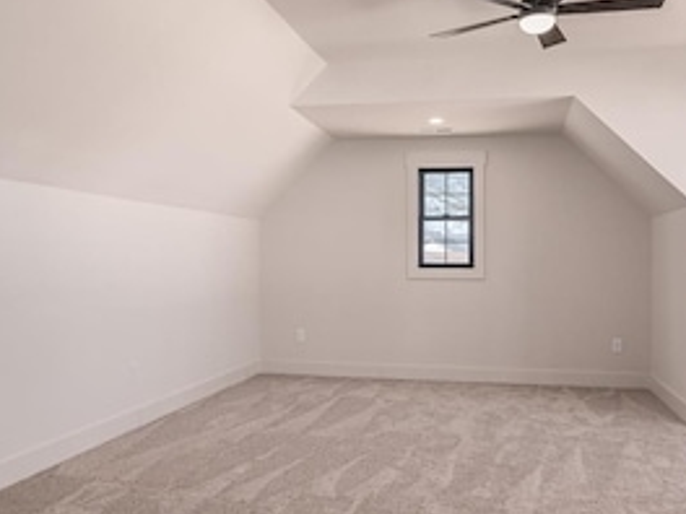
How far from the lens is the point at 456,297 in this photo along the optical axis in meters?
6.67

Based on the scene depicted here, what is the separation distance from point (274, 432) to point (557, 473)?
1.82 metres

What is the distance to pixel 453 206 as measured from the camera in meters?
6.74

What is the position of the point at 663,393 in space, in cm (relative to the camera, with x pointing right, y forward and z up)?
(258, 565, -110)

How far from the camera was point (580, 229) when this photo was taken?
21.0ft

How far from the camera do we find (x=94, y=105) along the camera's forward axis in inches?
143

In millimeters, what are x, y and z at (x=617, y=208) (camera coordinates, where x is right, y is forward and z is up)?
(2477, 6360, 429)

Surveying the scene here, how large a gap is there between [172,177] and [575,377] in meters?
3.97

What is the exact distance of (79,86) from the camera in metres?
3.44

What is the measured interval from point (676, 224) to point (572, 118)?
1119 millimetres

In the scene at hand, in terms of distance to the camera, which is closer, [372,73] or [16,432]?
[16,432]

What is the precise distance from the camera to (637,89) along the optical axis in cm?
480

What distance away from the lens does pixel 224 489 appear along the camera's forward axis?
349 centimetres

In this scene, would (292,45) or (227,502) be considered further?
(292,45)

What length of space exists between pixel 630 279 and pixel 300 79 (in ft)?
11.3

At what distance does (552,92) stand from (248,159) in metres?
2.34

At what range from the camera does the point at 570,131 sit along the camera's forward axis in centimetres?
593

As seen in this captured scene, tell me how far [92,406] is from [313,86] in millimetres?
2732

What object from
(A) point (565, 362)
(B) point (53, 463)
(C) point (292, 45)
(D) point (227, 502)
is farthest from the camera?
(A) point (565, 362)

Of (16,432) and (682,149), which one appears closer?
(16,432)

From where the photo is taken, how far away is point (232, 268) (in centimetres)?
650

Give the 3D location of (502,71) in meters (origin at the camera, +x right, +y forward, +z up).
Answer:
(1.12, 4.96, 1.30)

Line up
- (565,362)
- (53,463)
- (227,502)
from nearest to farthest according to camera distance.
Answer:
(227,502)
(53,463)
(565,362)
